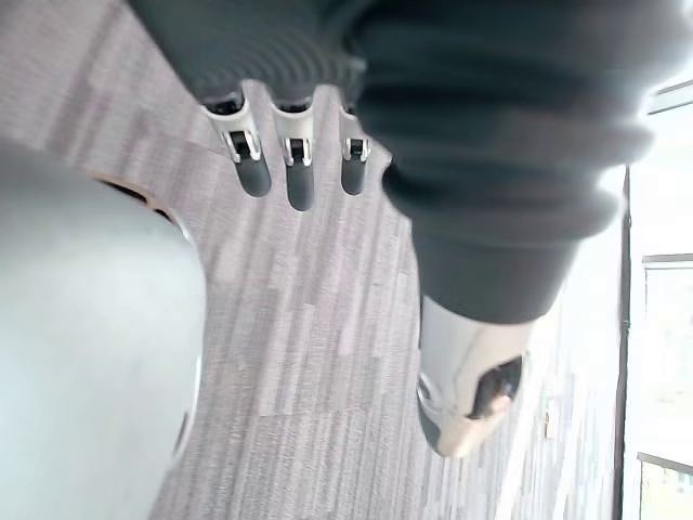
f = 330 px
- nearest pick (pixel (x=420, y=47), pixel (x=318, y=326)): pixel (x=420, y=47)
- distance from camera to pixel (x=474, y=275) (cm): 7
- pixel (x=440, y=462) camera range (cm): 97
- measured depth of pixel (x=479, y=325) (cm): 7
